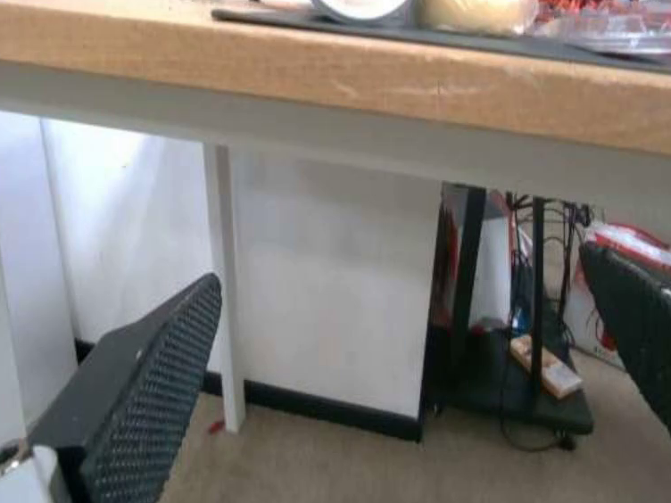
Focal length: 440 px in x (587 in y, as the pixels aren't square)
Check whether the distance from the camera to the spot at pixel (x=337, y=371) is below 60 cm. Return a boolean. false
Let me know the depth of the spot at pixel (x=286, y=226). 94 cm.
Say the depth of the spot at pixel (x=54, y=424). About 8 cm from the camera.
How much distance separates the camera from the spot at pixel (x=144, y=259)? 105 cm, roughly.
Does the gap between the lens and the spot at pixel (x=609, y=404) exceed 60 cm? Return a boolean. true
